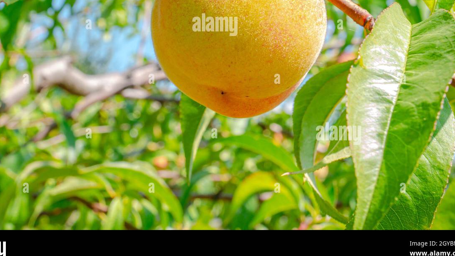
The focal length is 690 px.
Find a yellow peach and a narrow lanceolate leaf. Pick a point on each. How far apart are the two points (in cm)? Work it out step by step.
Yellow peach: pixel (238, 22), depth ≈ 26.7 cm
Narrow lanceolate leaf: pixel (397, 102), depth ≈ 23.5 cm
Gap in the image plane ≈ 6.1 cm
Depth gap = 26.7 − 23.5 = 3.2 cm
Distance = √(gap in the image plane² + depth gap²) = √(6.1² + 3.2²) = 6.9 cm
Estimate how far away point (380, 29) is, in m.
0.260
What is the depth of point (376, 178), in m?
0.217
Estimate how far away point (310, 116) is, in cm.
34.0
